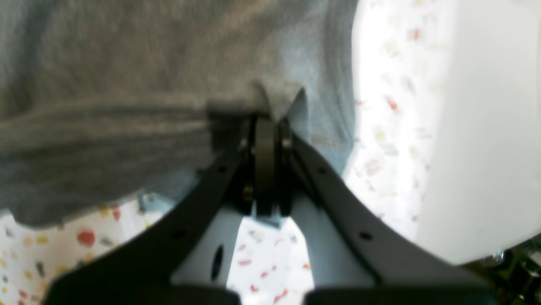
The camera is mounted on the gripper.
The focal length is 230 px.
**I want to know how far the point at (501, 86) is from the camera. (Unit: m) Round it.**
0.23

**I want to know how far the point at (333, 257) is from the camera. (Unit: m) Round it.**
0.07

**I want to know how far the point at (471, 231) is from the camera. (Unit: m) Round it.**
0.29

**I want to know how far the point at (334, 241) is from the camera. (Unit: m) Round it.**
0.06

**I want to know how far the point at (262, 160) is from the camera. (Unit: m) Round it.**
0.09

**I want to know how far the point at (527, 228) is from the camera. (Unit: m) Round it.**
0.31

